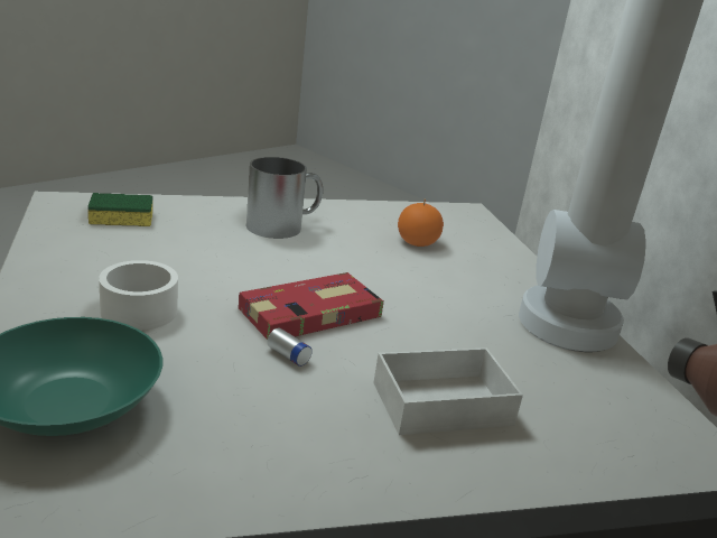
the mug located at <278, 196> vs the box located at <310, 305> nearer: the box
estimated 3D distance, the tray located at <446, 382> to the box located at <310, 305>: 20 cm
camera range to the tray located at <446, 382>: 83 cm
estimated depth of the bowl located at <61, 374>: 75 cm
Euclidean the bowl located at <61, 374>–the mug located at <278, 196>: 47 cm
distance camera to the spot at pixel <147, 251>: 104 cm
camera range to the spot at pixel <663, 238>: 105 cm
